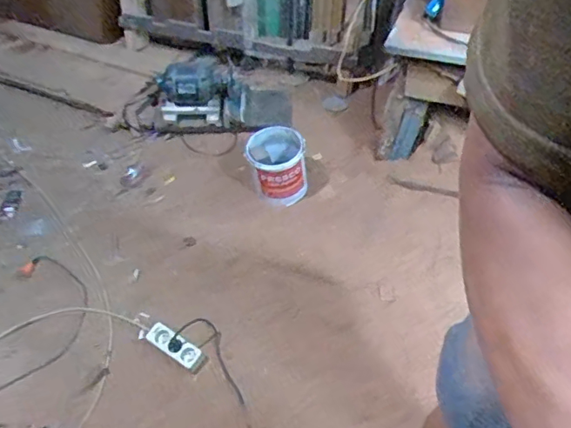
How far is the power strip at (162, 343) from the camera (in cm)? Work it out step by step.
Edges: (150, 328), (201, 365)
Physical size ≈ 16.9 cm
Apparent size = √((201 − 150)² + (365 − 328)²) = 63 px
Focal length ≈ 520 px
Distance = focal length × physical size ÷ apparent size = 520 × 16.9 ÷ 63 = 139.5 cm
